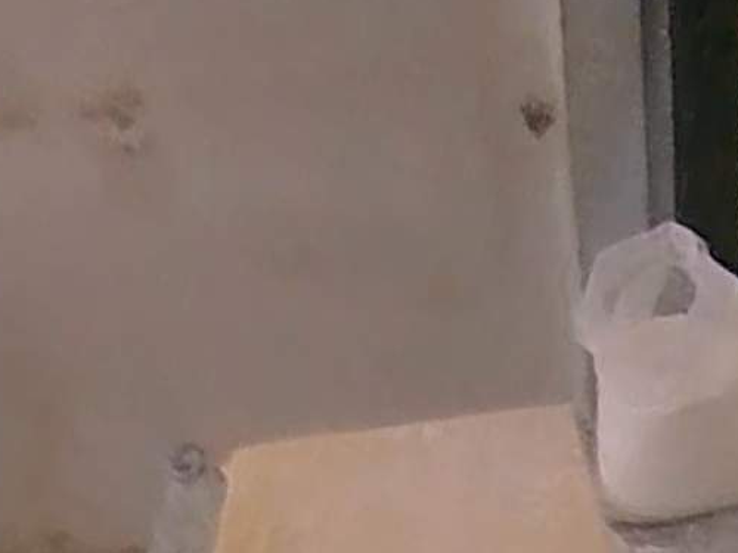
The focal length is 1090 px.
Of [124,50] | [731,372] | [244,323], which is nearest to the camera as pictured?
[731,372]

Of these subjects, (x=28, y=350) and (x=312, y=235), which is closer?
(x=312, y=235)

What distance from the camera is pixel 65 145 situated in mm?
1464

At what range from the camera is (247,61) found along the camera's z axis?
1.269 metres

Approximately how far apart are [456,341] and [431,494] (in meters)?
0.899

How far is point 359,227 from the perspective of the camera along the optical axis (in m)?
1.460

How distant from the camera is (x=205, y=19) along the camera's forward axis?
1.252 m

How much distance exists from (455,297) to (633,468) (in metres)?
0.882

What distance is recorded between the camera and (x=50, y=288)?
1.646 metres

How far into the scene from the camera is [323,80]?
4.012 feet

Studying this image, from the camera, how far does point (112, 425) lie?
1809 mm

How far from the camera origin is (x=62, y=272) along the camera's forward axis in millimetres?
1628

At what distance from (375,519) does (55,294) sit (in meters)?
1.122

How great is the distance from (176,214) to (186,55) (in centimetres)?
28.0

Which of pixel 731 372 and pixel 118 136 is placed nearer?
pixel 731 372

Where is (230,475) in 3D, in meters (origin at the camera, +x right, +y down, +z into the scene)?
(-0.089, 0.129, 0.709)

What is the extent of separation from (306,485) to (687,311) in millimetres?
258

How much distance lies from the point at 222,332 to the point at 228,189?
316 millimetres

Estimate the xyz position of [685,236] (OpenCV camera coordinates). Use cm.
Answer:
(17.2, -2.2, 58.1)

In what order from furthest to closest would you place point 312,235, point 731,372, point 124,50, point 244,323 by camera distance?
1. point 244,323
2. point 312,235
3. point 124,50
4. point 731,372

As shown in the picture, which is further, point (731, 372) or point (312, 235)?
point (312, 235)

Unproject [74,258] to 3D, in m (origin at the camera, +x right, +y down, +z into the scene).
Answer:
(-0.430, -0.026, 1.609)

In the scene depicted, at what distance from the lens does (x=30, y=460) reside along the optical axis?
1.853 m
